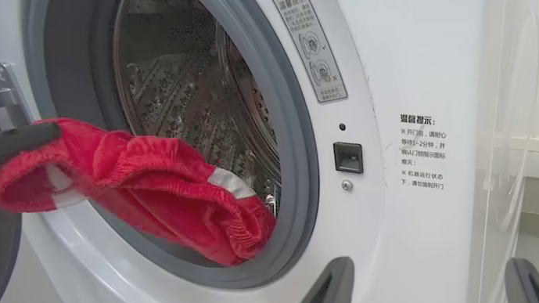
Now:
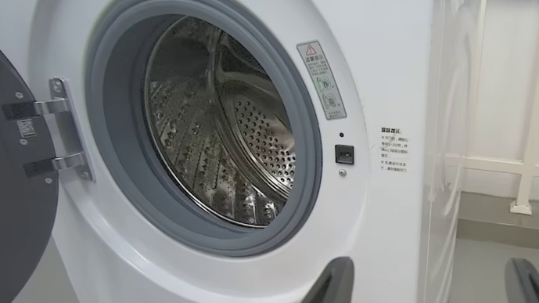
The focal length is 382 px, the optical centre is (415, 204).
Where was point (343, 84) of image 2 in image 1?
[339, 43]
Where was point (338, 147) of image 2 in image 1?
[338, 146]
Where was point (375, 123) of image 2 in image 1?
[388, 108]
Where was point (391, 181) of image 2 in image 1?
[420, 200]
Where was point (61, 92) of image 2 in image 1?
[6, 81]
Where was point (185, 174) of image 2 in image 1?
hidden
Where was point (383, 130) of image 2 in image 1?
[404, 119]
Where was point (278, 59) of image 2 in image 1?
[241, 9]
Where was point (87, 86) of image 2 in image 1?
[29, 68]
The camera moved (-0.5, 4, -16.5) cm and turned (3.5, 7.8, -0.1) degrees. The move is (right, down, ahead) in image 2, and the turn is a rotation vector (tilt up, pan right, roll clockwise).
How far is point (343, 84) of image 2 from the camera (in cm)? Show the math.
Same point in image 1: (339, 43)
Lens distortion: small
With the camera's turn undone = (339, 43) rotated by (-3.5, -7.8, 0.1) degrees = (286, 64)
Shift in x = 286 − 343 = -57 px
Pixels from centre = 286 − 415 = -129 px
Depth = (focal length × move right − pixels from centre × move ahead) / shift = (382 × (-0.5) − (-129) × (-16.5)) / (-57) = (-191 − 2128.5) / (-57) = -2319.5 / (-57) = 40.7 cm
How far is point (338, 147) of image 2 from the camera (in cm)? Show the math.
Same point in image 1: (338, 146)
Lens distortion: small
With the camera's turn undone = (338, 146) rotated by (-3.5, -7.8, 0.1) degrees = (283, 168)
Shift in x = 283 − 338 = -55 px
Pixels from centre = 283 − 415 = -132 px
Depth = (focal length × move right − pixels from centre × move ahead) / shift = (382 × (-0.5) − (-132) × (-16.5)) / (-55) = (-191 − 2178) / (-55) = -2369 / (-55) = 43.1 cm
